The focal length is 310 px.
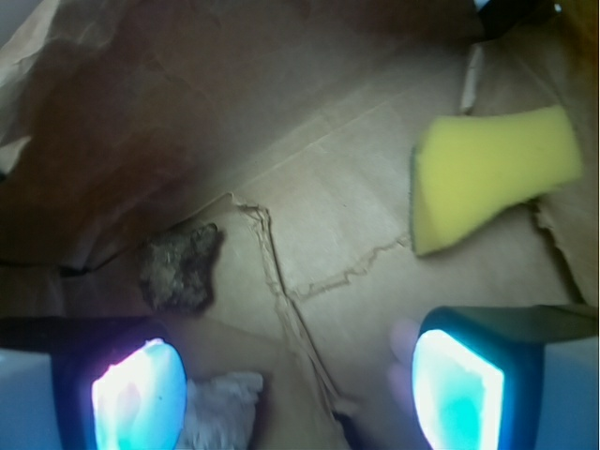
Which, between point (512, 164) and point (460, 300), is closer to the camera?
point (512, 164)

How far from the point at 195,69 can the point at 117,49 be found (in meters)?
0.032

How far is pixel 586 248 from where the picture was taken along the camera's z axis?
4.49 inches

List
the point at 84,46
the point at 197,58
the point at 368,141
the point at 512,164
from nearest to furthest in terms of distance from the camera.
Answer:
the point at 84,46, the point at 512,164, the point at 197,58, the point at 368,141

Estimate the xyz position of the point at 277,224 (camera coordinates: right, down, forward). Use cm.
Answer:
(-0.4, -0.2, 14.3)

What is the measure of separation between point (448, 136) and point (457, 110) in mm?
48

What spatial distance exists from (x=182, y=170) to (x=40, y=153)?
62 millimetres

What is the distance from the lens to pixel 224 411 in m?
0.102

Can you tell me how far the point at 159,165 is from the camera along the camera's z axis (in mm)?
144

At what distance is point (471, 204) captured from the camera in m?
0.099

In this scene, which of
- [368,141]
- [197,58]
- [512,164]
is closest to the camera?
[512,164]

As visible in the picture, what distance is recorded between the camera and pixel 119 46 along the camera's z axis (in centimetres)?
9.4

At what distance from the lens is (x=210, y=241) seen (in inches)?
5.44

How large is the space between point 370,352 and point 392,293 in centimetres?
2.5

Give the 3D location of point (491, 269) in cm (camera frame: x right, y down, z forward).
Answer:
(8.3, 1.6, 12.0)

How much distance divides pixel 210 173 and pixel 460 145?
108 millimetres

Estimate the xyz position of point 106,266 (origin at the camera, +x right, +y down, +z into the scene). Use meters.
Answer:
(-0.091, 0.019, 0.154)

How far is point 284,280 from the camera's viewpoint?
136 mm

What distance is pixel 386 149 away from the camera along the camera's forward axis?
0.140m

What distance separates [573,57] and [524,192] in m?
0.087

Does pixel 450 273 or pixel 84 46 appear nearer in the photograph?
pixel 84 46

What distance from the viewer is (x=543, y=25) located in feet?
0.400
